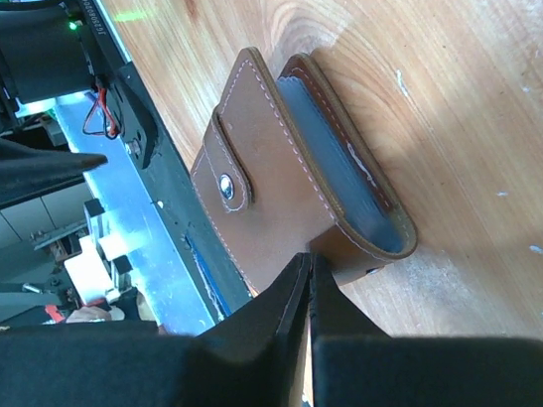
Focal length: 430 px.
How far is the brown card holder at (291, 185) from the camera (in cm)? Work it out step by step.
Actual size ≈ 7.4 cm
Edge pixels: (227, 81), (346, 281)
Apparent size = sqrt((346 - 227)^2 + (281 - 81)^2) = 233 px
Depth = focal length * actual size / apparent size = 430 * 7.4 / 233 = 13.7 cm
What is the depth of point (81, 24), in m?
0.307
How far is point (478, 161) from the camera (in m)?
0.102
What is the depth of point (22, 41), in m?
0.286
